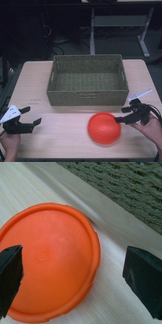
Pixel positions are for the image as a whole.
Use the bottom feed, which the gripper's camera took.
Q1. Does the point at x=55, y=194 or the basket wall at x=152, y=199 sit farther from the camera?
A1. The point at x=55, y=194 is more distant.

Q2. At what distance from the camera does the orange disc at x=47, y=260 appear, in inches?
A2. About 7.2in.

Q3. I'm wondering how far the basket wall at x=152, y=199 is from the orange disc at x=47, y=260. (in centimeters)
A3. Around 13.0cm, point to point.

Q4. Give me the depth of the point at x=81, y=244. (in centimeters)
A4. Depth: 17.4cm.

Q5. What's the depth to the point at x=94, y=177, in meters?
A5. 0.199m, roughly.

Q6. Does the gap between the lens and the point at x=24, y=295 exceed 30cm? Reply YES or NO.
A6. NO.

